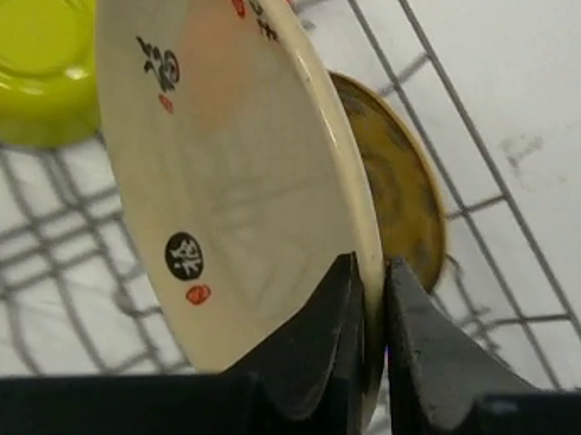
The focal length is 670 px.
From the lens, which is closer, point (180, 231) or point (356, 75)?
point (180, 231)

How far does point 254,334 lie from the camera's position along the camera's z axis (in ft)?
0.707

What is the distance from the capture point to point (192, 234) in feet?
0.764

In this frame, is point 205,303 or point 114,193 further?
point 114,193

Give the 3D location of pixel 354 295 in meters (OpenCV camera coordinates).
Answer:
(0.011, 0.013, 0.113)

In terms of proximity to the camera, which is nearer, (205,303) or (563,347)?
(205,303)

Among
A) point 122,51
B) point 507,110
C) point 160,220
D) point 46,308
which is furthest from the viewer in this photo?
point 507,110

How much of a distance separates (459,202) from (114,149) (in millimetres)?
310

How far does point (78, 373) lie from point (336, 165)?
320 millimetres

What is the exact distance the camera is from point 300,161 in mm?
168

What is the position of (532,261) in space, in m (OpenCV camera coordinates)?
(0.185, 0.034, 0.496)

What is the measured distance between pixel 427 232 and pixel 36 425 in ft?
1.113

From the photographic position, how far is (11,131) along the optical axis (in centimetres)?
40.2

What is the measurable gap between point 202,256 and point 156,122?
0.047 meters

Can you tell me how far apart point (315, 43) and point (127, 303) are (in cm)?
22.3

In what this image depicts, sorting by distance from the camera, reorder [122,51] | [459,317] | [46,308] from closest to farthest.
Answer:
[122,51] → [46,308] → [459,317]

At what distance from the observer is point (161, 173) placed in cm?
23.3

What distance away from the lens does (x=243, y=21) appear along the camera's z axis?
0.164 metres

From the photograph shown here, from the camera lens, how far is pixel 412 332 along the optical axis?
9.3 centimetres

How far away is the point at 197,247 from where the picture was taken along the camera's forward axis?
9.15 inches

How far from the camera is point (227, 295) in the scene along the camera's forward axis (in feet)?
0.741

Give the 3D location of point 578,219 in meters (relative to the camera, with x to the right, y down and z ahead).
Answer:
(0.231, 0.002, 0.514)

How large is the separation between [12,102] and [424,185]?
0.230 meters
